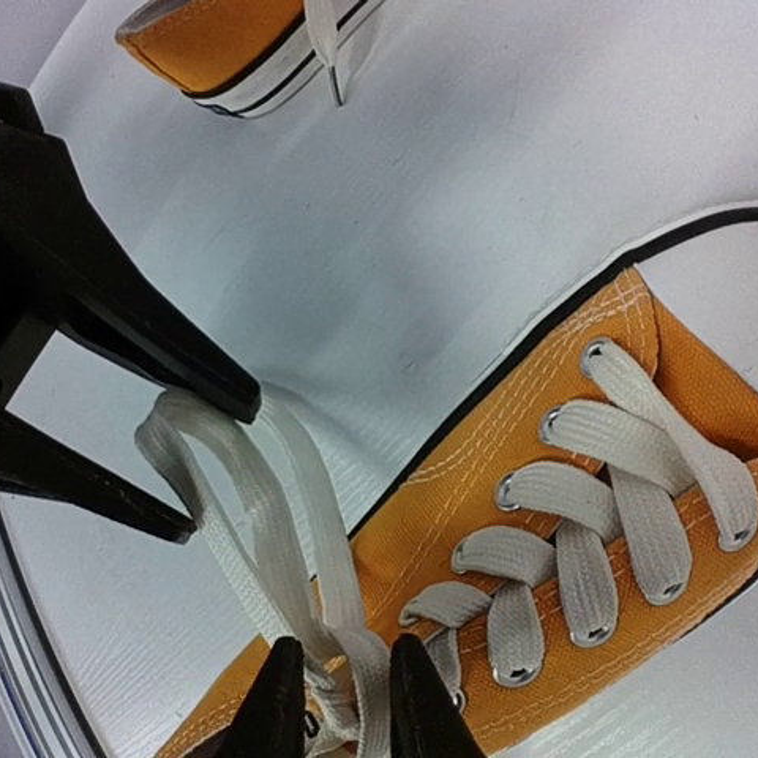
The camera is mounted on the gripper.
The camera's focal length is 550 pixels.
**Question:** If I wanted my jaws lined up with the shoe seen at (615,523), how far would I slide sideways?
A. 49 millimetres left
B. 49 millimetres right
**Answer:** B

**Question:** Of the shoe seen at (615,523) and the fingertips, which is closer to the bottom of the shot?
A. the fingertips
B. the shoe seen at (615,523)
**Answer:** A

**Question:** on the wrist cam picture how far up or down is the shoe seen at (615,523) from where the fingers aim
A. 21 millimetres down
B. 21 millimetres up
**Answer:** B

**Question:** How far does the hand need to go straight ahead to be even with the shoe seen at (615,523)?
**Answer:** 10 millimetres.

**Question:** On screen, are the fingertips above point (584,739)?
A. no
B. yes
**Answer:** B

